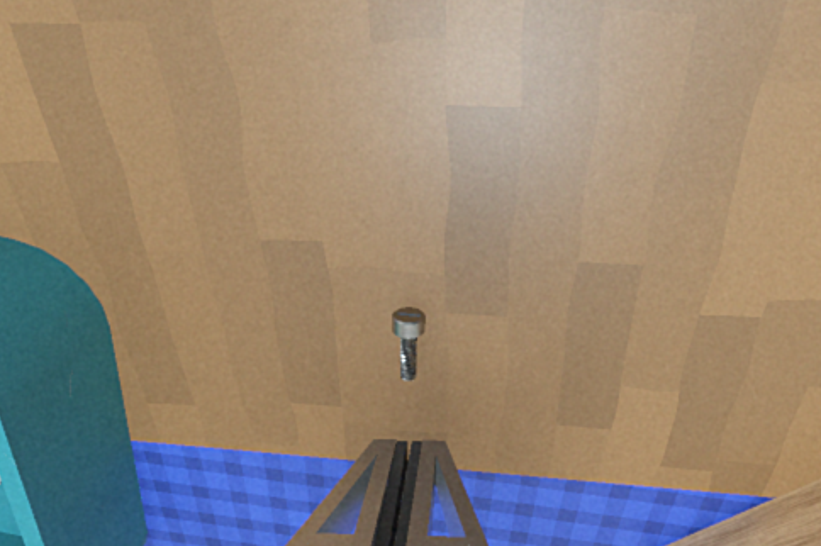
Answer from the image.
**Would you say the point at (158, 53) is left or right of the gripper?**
left

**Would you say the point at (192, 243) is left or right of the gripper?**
left

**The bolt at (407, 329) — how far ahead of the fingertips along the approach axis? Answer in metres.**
0.064 metres

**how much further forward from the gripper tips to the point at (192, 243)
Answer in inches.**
3.1 inches

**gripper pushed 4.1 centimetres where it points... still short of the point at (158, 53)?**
yes

